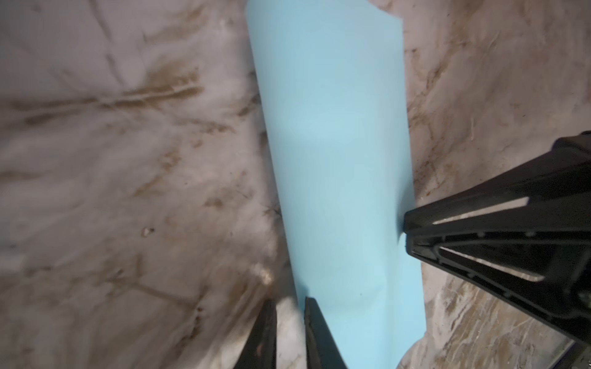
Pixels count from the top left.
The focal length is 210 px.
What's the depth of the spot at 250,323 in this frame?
9.9 cm
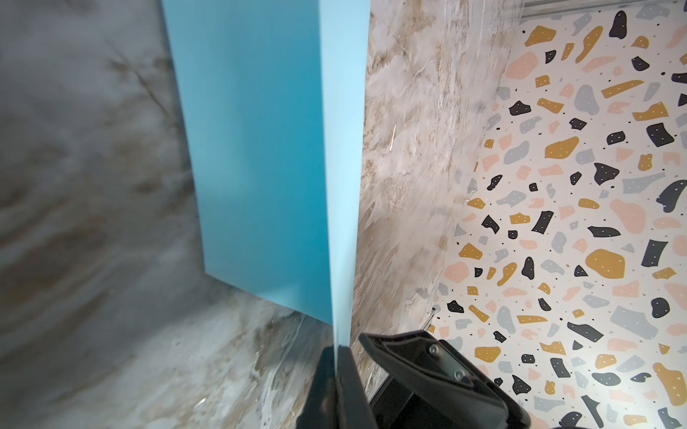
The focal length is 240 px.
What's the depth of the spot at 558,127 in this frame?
55.3 cm
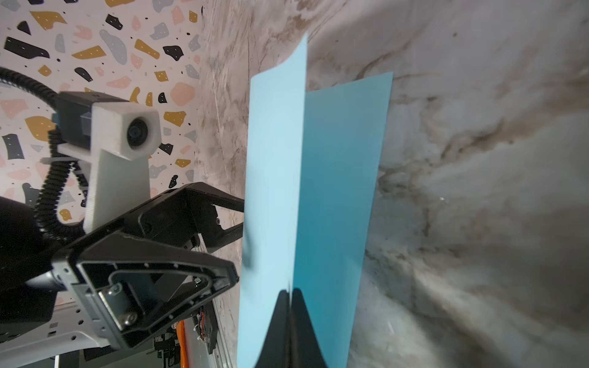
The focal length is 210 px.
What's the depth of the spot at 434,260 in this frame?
8.0 cm
